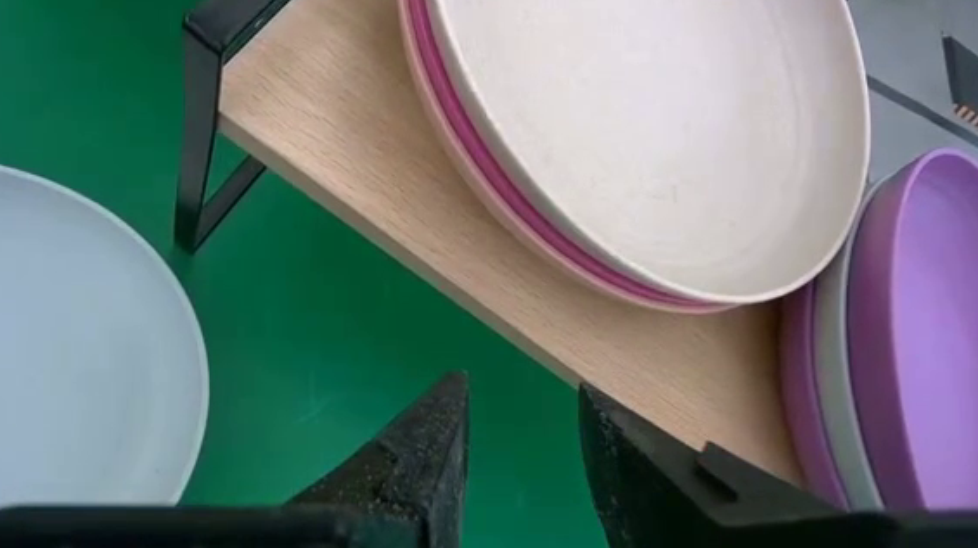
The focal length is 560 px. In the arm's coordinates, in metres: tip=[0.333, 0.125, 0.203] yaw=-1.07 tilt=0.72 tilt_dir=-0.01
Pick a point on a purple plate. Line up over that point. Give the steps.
Purple plate: pixel (930, 291)
Going straight down, the gripper lands at: (325, 422)
Gap right in the image ≈ 0.282 m
Gap up in the image ≈ 0.066 m
Image right, in the arm's axes = (cos(yaw), sin(yaw)) = (cos(-1.07), sin(-1.07)) = (0.480, -0.877)
Image up, in the arm's axes = (-sin(yaw), cos(yaw)) = (0.877, 0.480)
Move = gap right · image right + gap up · image up = 0.282 · (0.480, -0.877) + 0.066 · (0.877, 0.480) = (0.193, -0.216) m
Goal = tip + move = (0.333, 0.125) + (0.193, -0.216) = (0.526, -0.091) m
Length of the move = √(0.193² + (-0.216)²) = 0.290 m
Lined up before the move (within 0.02 m)? 0.290 ≥ 0.02, so no
